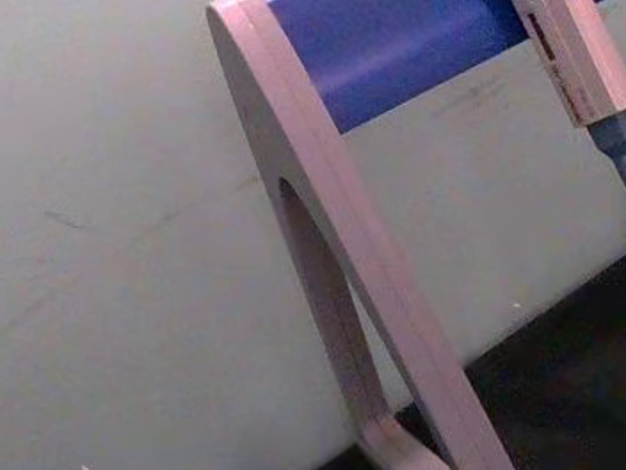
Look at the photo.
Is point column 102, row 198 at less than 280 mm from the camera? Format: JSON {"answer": false}
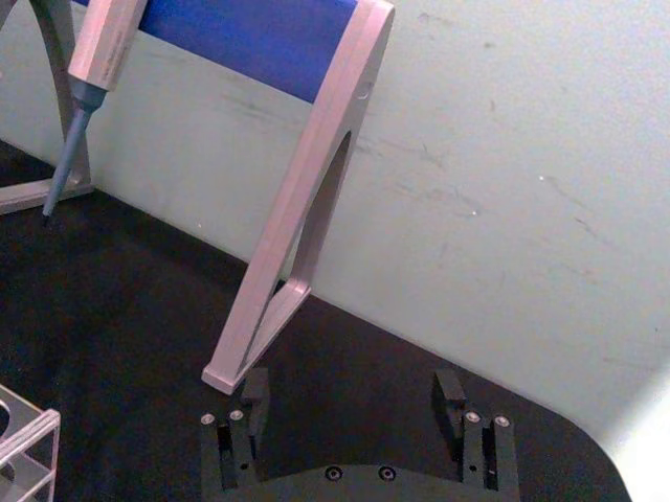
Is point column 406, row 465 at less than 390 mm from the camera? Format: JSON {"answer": true}
